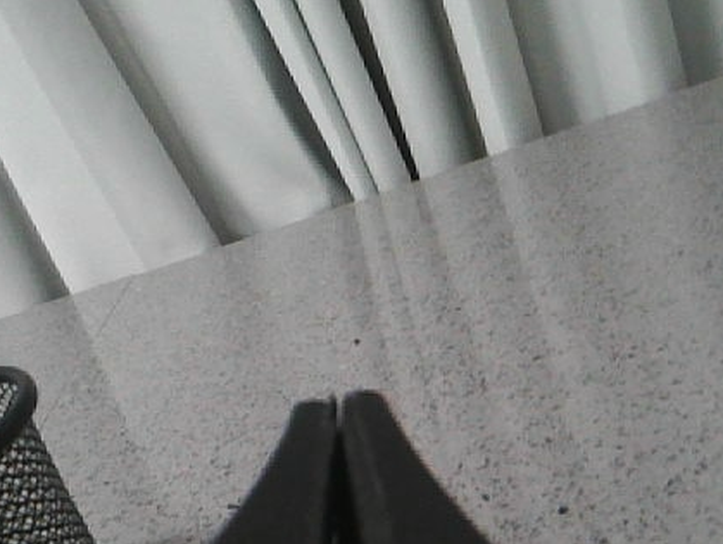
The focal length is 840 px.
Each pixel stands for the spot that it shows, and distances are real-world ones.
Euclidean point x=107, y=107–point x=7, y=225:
137 mm
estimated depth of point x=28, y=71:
618 mm
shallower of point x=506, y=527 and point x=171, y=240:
point x=506, y=527
